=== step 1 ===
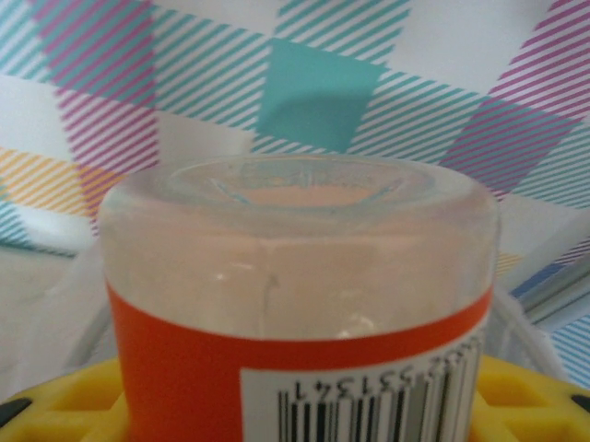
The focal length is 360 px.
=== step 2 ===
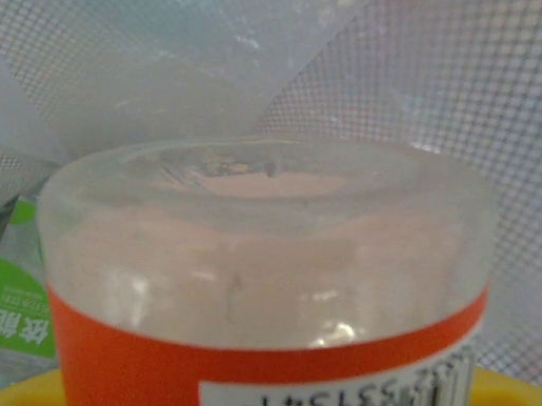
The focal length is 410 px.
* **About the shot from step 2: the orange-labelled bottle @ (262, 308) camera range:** 4.6 centimetres
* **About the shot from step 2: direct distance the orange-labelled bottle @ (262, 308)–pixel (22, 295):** 20.1 centimetres
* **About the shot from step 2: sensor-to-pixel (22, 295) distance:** 20.0 centimetres
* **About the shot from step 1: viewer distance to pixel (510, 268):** 46.2 centimetres
